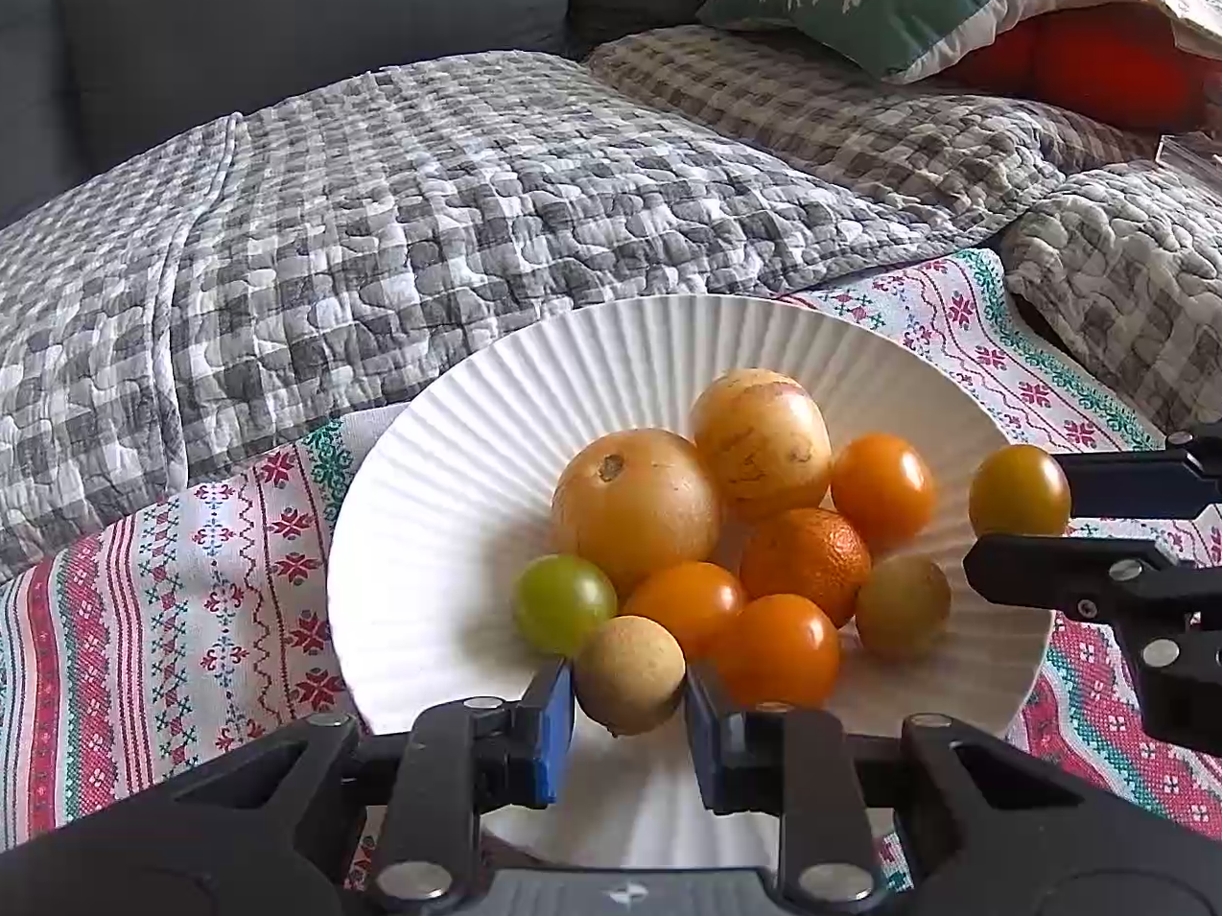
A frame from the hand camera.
Prompt: The small tan round fruit located at (630, 673) is where the white ribbed plate located at (419, 525) needs to go. Does it have to move closer to the camera or farther from the camera?
A: farther B: closer
Response: B

Prompt: Locate the small tan round fruit located at (630, 673) first; is the green-brown tomato located at (1021, 491) on its left or right side in the image?
A: left B: right
Response: B

Prompt: Is the measured width of the small tan round fruit located at (630, 673) below 0.05 metres?
A: Yes B: No
Response: A

